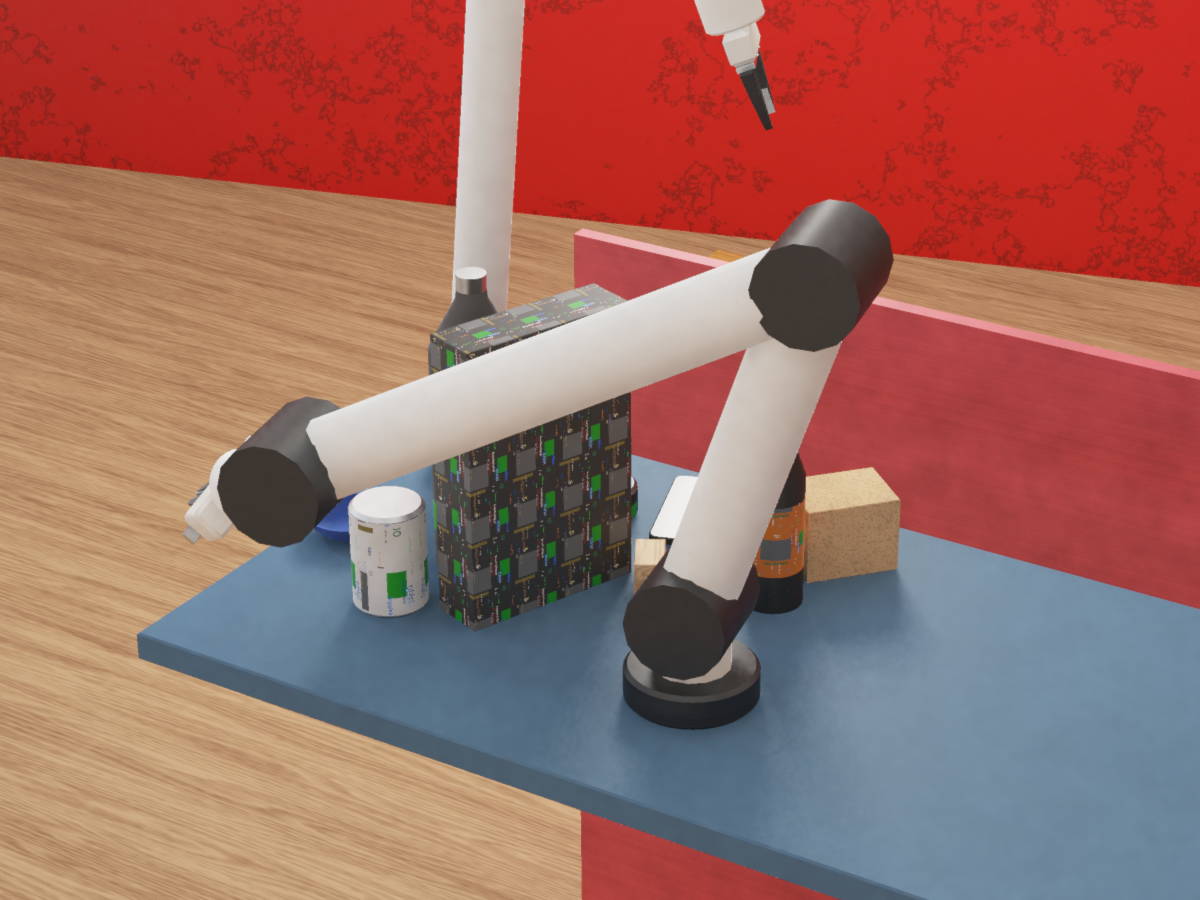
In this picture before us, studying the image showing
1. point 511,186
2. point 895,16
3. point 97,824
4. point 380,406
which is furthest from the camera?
point 895,16

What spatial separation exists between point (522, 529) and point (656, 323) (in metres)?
0.402

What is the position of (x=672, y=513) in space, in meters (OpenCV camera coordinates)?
(0.075, 0.065, 2.992)

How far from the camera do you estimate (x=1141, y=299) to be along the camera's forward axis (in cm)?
576.2

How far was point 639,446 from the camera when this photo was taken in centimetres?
342.0

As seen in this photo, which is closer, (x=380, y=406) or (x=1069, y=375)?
(x=380, y=406)

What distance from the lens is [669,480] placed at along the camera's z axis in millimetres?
3076

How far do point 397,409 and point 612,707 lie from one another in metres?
0.373

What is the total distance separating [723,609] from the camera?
8.499ft

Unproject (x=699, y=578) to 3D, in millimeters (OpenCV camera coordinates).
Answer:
(88, 114, 2584)

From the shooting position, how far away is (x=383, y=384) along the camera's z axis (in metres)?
5.434

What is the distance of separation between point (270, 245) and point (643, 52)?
0.870 m

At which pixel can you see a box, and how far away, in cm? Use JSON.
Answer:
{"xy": [532, 485], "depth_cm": 277.2}

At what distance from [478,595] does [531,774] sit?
252mm

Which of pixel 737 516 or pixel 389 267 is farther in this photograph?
pixel 389 267

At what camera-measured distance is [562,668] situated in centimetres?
273.2

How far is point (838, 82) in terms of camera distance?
19.200 ft

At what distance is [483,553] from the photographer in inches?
108.81
